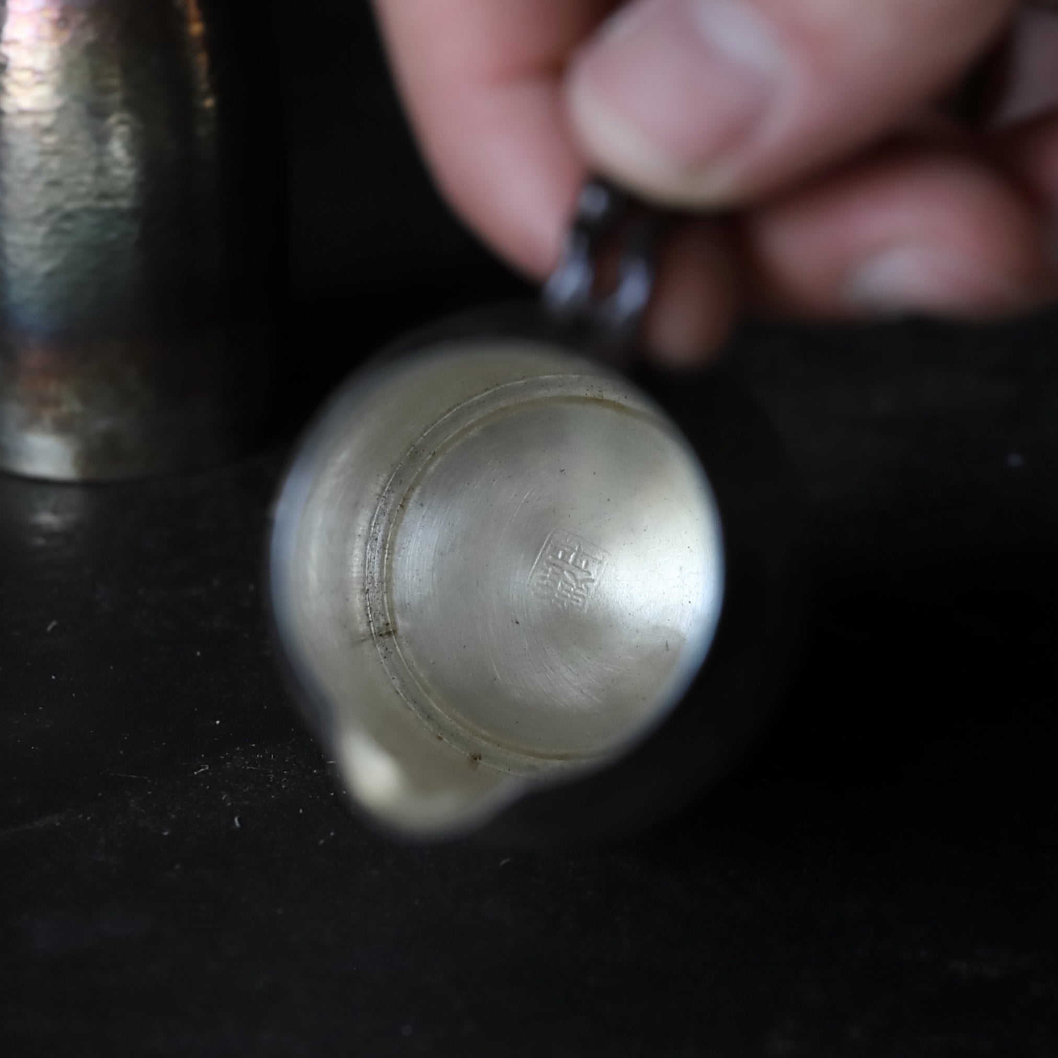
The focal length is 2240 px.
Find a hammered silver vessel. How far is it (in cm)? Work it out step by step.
Pixel: (532, 587)
Opposite edges: (270, 553), (795, 621)
Size in the image = √((795 - 270)² + (621 - 553)²) = 529 px
True size ≈ 6.5 cm
Depth = focal length × true size / size in the image = 2240 × 6.5 / 529 = 27.5 cm
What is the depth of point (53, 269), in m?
0.33
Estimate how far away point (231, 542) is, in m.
0.33
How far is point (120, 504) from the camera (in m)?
0.34
